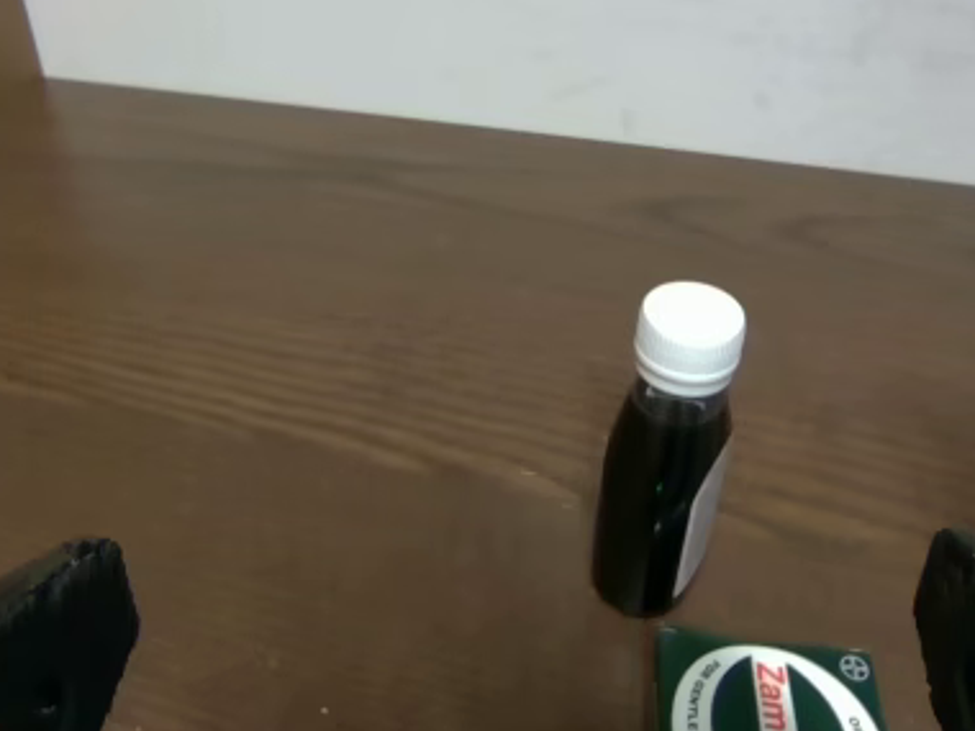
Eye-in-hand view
depth of the green Zam-Buk box at 747,693
[millimetres] Tell me briefly.
Measured from the camera, the green Zam-Buk box at 747,693 is 228 millimetres away.
Judging by the image, how wide do you think the dark bottle at 668,439 is in millimetres? Tell me briefly.
Width-wise, the dark bottle at 668,439 comes in at 34 millimetres.
At what distance from the camera does the dark bottle at 668,439 appear in millimetres? Tell me briefly.
The camera is separated from the dark bottle at 668,439 by 243 millimetres.
